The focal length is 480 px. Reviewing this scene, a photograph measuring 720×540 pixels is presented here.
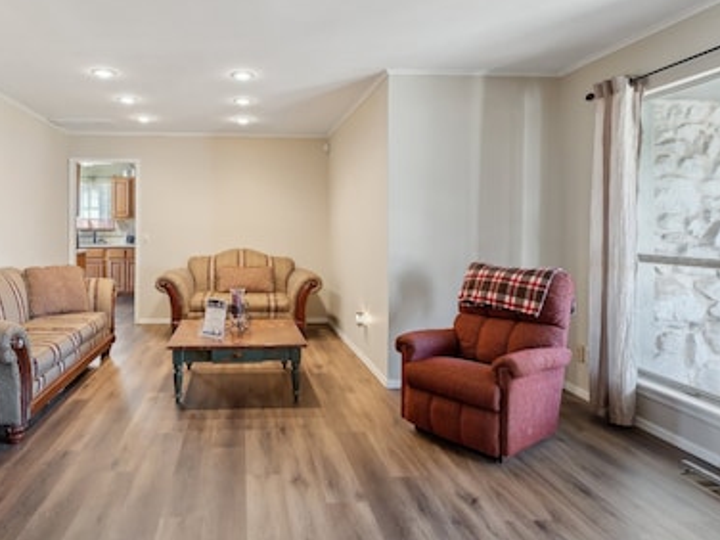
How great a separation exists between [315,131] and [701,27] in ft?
13.1

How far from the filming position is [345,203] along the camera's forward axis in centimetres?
551

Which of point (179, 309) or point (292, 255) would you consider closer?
point (179, 309)

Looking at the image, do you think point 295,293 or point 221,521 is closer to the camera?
point 221,521

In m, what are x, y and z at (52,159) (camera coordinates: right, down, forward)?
(-3.76, -1.33, 5.13)

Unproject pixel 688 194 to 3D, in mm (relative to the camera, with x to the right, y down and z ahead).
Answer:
(2052, -529, 3573)

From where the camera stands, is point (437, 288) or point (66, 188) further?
point (66, 188)

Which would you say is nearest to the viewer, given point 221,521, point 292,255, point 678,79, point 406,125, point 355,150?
point 221,521

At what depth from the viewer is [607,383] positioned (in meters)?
3.71

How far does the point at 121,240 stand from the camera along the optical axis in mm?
8565

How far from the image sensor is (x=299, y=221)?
254 inches

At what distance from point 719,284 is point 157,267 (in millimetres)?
5475

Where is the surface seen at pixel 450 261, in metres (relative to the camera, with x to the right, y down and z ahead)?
(0.68, -0.10, 4.17)

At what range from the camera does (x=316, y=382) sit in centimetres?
418

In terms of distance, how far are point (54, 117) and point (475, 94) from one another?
4.50m

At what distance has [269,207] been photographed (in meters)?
6.33

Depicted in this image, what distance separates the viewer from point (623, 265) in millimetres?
3570

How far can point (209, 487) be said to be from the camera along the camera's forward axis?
2.46m

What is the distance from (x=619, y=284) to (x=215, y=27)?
3.10 m

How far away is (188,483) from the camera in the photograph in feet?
8.09

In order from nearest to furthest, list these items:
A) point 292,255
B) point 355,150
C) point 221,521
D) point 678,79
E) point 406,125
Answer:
point 221,521, point 678,79, point 406,125, point 355,150, point 292,255

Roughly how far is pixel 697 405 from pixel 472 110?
2.42 m

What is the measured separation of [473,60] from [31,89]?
12.5 feet
